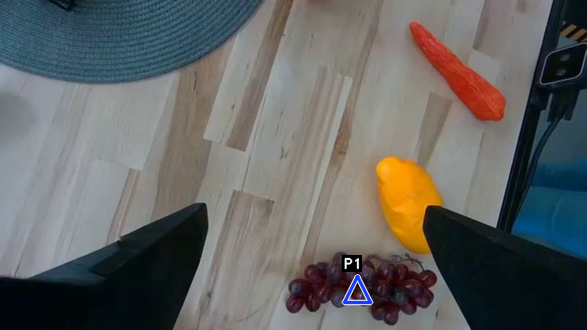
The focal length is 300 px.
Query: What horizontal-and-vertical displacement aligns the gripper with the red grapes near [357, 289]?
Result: right 4.7cm, then down 14.7cm
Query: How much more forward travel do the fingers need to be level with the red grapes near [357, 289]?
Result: ~12.6cm
